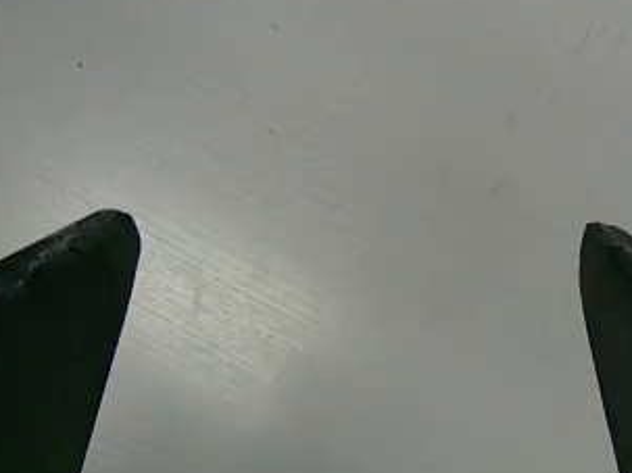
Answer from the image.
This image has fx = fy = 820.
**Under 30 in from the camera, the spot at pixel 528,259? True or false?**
true

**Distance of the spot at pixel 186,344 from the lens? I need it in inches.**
15.0

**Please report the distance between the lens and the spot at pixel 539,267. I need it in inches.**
16.0

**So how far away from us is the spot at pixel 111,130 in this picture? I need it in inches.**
15.5

